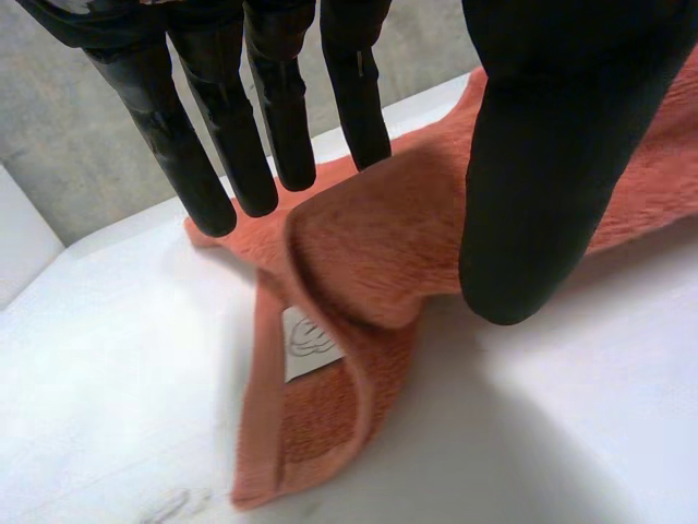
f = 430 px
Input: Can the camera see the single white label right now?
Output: yes
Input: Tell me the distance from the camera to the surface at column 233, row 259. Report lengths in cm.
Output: roughly 32.8 cm
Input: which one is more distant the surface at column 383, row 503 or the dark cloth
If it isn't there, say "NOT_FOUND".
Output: NOT_FOUND
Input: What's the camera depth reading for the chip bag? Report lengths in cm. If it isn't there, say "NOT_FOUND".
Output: NOT_FOUND
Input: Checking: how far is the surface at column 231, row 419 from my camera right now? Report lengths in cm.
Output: roughly 17.1 cm
